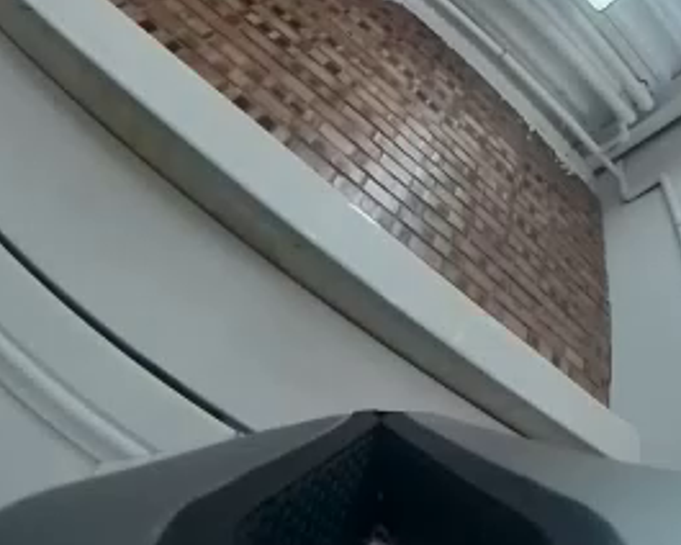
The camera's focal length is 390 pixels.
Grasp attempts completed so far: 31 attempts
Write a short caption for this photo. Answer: Tilted wrist-camera view of an indoor room
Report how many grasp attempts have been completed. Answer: 31 attempts
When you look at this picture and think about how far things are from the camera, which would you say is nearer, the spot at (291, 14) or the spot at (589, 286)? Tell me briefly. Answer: The spot at (291, 14), it seems.
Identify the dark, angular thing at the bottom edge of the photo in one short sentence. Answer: It looks like part of the gripper or camera mount holding the camera.
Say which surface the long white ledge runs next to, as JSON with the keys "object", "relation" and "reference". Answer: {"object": "long white ledge", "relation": "next to", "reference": "brown tiled wall"}
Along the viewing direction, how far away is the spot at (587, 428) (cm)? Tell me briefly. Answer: Approximately 27.7 cm.
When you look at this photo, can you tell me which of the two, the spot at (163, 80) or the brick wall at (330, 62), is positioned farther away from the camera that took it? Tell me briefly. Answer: The brick wall at (330, 62) is further away.
